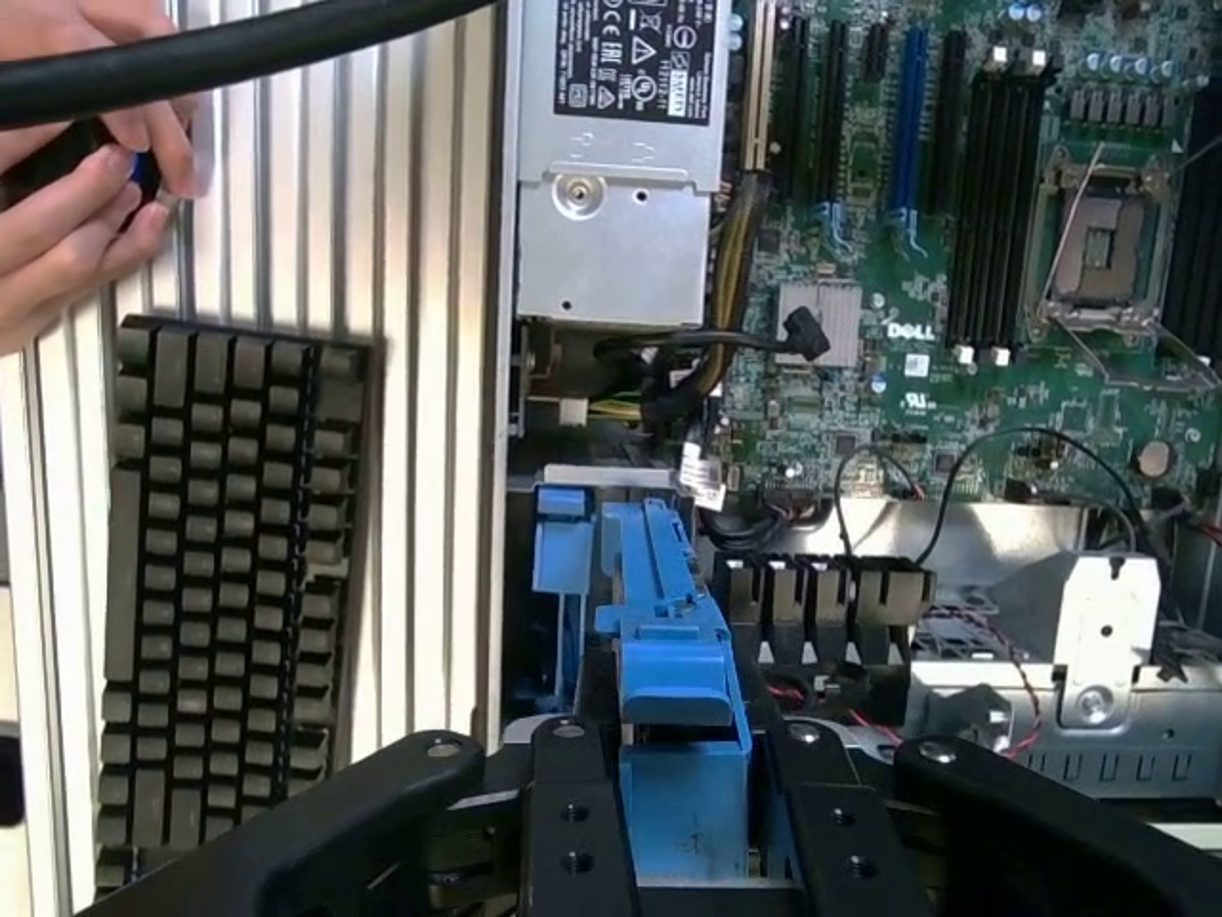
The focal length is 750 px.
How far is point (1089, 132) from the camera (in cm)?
39.9
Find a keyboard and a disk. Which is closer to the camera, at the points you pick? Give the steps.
Keyboard: pixel (231, 574), depth ≈ 39.5 cm
Disk: pixel (669, 661), depth ≈ 12.0 cm
Compare the depths: 12.0 < 39.5
Answer: disk
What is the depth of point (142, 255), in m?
0.376
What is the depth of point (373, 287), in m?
0.406
